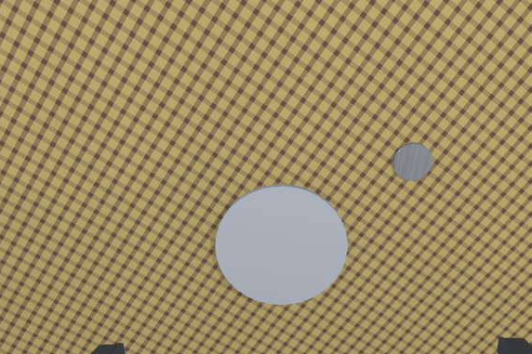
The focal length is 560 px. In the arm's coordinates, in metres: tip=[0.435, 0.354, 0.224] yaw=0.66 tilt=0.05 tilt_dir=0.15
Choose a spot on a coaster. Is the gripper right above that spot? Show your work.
Coaster: at (281, 244)
Where the gripper would land: (291, 136)
Gap right in the image ≈ -0.010 m
Gap up in the image ≈ -0.075 m
Image right, in the arm's axes = (cos(yaw), sin(yaw)) = (cos(0.66), sin(0.66)) = (0.790, 0.613)
Image up, in the arm's axes = (-sin(yaw), cos(yaw)) = (-0.613, 0.790)
Move = gap right · image right + gap up · image up = -0.010 · (0.790, 0.613) + (-0.075) · (-0.613, 0.790) = (0.038, -0.065) m
New position = tip + move = (0.435, 0.354) + (0.038, -0.065) = (0.473, 0.289) m
Distance to move = √(0.038² + (-0.065)²) = 0.075 m
Lined up (within 0.02 m)? 0.075 ≥ 0.02, so no
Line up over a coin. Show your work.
Coin: at (412, 162)
Where the gripper would land: (291, 136)
Gap right in the image ≈ 0.079 m
Gap up in the image ≈ -0.019 m
Image right, in the arm's axes = (cos(yaw), sin(yaw)) = (cos(0.66), sin(0.66)) = (0.790, 0.613)
Image up, in the arm's axes = (-sin(yaw), cos(yaw)) = (-0.613, 0.790)
Move = gap right · image right + gap up · image up = 0.079 · (0.790, 0.613) + (-0.019) · (-0.613, 0.790) = (0.074, 0.033) m
New position = tip + move = (0.435, 0.354) + (0.074, 0.033) = (0.509, 0.387) m
Distance to move = √(0.074² + 0.033²) = 0.081 m
Lined up before moving (within 0.02 m)? 0.081 ≥ 0.02, so no
